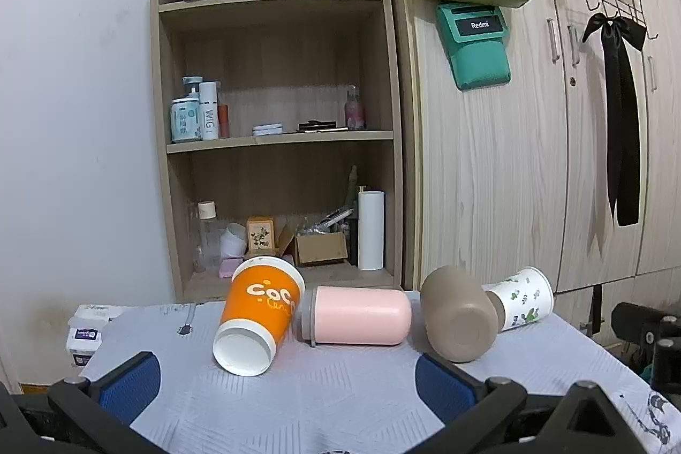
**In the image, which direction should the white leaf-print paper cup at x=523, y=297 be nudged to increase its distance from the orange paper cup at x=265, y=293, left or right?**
right

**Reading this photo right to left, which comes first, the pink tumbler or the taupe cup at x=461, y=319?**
the taupe cup

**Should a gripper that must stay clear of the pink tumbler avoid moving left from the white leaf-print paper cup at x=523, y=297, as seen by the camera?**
yes

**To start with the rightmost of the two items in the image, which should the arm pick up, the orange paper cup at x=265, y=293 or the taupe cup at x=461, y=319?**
the taupe cup

